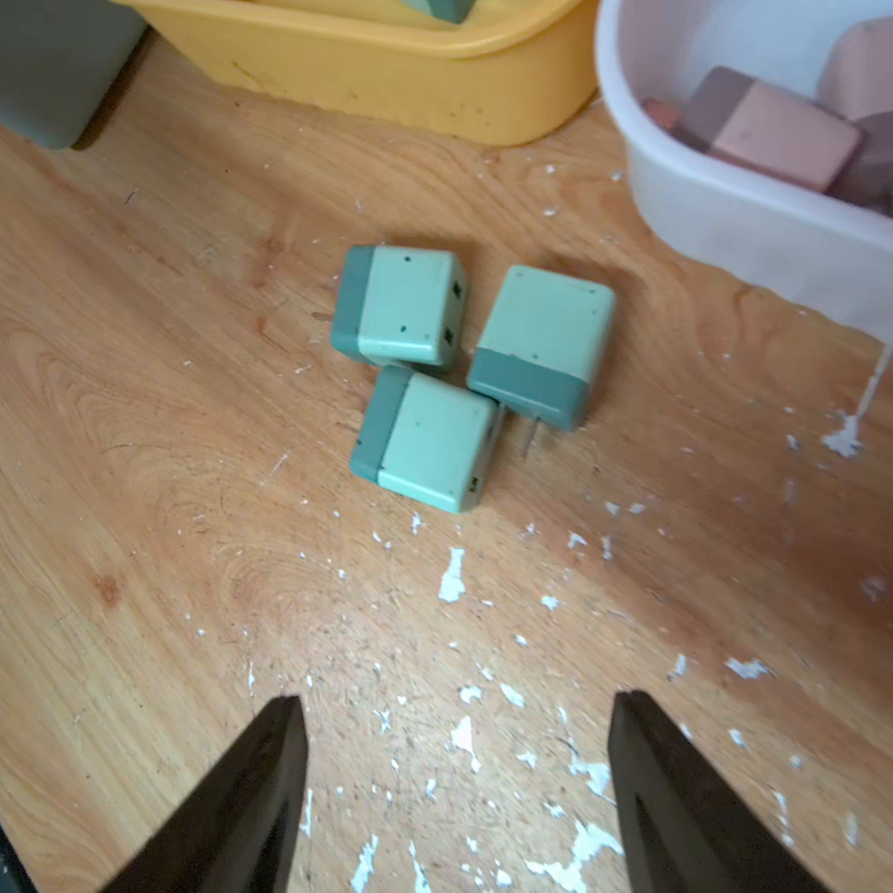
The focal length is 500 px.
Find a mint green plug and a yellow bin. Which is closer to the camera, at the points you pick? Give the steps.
Mint green plug: pixel (405, 286), depth ≈ 18.9 cm
Yellow bin: pixel (489, 79), depth ≈ 16.7 cm
Compare the depths: 16.7 < 18.9
Answer: yellow bin
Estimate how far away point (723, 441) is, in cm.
17.3
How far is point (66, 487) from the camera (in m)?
0.262
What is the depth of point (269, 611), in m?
0.216
